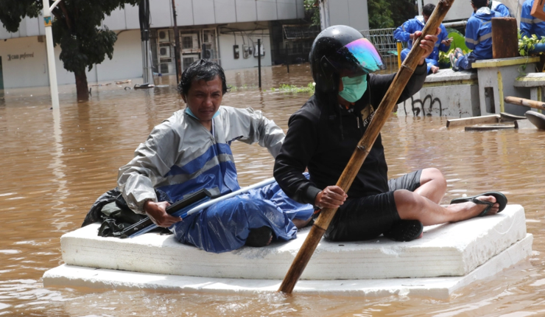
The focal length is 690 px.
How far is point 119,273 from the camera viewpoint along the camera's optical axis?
15.0ft

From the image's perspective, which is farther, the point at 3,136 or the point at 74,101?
the point at 74,101

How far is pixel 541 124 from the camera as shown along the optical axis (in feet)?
30.3

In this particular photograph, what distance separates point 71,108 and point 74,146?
33.2 ft

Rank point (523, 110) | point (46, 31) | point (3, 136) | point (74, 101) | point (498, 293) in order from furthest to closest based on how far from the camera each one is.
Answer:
point (74, 101)
point (46, 31)
point (3, 136)
point (523, 110)
point (498, 293)

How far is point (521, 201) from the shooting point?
222 inches

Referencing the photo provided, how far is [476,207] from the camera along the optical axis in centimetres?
408

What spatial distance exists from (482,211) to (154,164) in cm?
196

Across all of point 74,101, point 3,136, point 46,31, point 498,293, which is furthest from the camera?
point 74,101

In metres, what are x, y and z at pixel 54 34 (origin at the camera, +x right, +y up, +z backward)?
(-8.41, 4.78, -26.75)

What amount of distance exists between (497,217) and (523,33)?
8383mm

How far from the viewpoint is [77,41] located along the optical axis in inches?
1041

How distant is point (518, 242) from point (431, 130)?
6.57 m

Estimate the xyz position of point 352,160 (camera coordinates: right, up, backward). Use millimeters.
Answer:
(409, -9, -3555)

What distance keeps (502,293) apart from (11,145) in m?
10.9

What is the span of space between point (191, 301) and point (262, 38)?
49523 mm

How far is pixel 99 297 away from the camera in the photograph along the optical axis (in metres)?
4.32

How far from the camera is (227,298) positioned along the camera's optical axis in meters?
4.00

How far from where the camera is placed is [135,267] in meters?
4.57

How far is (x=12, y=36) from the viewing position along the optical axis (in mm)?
43344

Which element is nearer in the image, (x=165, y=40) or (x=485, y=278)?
(x=485, y=278)

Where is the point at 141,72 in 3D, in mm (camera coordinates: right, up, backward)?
(-9086, 5964, -48281)
